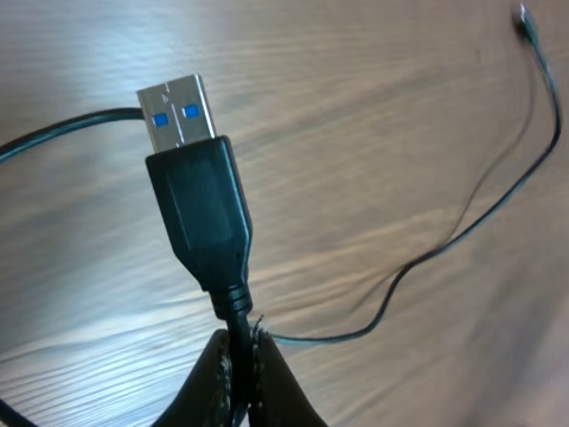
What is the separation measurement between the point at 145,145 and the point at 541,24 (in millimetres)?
366

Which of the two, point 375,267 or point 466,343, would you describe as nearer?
point 375,267

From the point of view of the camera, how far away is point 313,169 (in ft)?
0.919

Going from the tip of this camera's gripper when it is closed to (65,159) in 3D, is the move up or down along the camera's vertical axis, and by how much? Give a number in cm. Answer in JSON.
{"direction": "up", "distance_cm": 6.3}

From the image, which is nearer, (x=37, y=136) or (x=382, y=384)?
(x=37, y=136)

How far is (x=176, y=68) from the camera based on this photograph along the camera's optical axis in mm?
216

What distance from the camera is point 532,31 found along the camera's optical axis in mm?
359

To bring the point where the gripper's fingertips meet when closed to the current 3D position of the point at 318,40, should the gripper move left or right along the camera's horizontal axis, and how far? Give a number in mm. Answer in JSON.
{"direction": "right", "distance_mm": 32}

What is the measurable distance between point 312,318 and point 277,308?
0.036 meters

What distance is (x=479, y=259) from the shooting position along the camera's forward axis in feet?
1.328

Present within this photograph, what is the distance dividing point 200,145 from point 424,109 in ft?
0.933

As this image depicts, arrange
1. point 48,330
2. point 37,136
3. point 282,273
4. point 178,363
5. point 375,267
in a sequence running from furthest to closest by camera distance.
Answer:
point 375,267, point 282,273, point 178,363, point 48,330, point 37,136

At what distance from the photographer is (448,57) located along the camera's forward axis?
31.9cm

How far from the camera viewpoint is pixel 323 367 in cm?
33.3

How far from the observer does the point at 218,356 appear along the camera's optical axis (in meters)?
0.076

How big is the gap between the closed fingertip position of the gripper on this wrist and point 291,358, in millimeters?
234

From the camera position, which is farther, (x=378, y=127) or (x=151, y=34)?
(x=378, y=127)

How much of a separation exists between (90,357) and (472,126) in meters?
0.352

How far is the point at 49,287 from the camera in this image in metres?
0.208

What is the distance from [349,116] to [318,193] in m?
0.060

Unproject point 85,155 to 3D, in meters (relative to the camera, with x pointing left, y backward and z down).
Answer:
(0.110, -0.203, -0.032)

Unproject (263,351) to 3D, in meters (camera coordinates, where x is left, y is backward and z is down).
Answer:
(0.004, -0.078, 0.028)

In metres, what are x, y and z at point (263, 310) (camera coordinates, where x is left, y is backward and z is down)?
(0.016, -0.287, 0.072)

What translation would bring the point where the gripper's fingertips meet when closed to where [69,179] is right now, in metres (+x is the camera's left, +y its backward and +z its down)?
(0.108, -0.106, -0.053)

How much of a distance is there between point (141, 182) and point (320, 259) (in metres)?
0.149

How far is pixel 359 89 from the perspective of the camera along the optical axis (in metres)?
0.284

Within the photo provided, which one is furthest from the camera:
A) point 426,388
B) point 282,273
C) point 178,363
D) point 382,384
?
point 426,388
